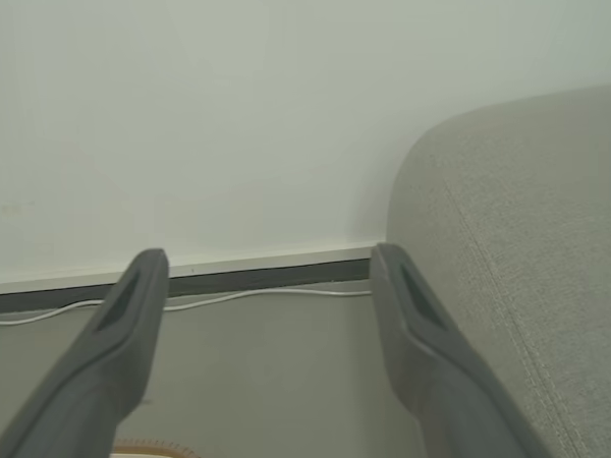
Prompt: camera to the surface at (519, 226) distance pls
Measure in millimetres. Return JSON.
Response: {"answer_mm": 349}

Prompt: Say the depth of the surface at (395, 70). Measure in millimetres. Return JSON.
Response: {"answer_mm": 648}

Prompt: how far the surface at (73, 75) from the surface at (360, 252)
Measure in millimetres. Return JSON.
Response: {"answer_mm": 492}

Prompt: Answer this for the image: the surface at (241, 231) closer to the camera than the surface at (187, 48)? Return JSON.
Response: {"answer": false}

